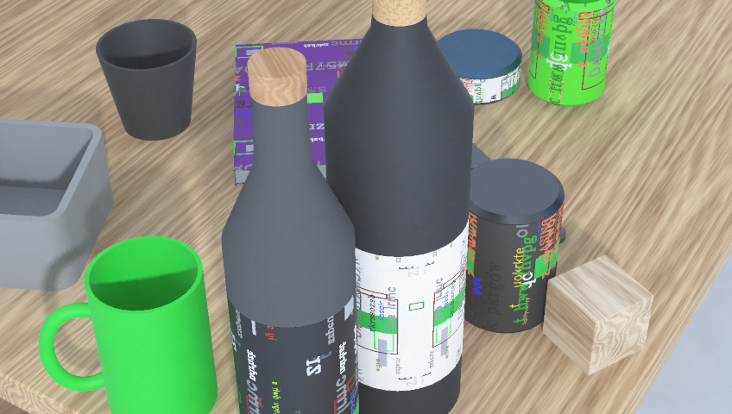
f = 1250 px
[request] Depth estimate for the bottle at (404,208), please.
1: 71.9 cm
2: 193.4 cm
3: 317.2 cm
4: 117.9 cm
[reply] 1
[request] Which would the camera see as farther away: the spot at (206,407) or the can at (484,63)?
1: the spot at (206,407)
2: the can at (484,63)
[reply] 2
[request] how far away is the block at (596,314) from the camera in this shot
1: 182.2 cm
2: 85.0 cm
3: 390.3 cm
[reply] 2
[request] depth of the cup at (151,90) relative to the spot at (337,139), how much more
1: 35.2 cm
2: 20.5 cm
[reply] 1
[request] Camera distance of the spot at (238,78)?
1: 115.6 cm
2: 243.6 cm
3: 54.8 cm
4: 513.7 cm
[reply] 1
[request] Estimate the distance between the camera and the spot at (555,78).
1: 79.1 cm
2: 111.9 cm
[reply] 2
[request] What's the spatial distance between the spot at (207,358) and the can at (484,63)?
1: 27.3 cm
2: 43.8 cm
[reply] 2
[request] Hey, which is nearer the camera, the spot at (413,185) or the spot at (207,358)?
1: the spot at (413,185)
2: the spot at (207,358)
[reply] 1
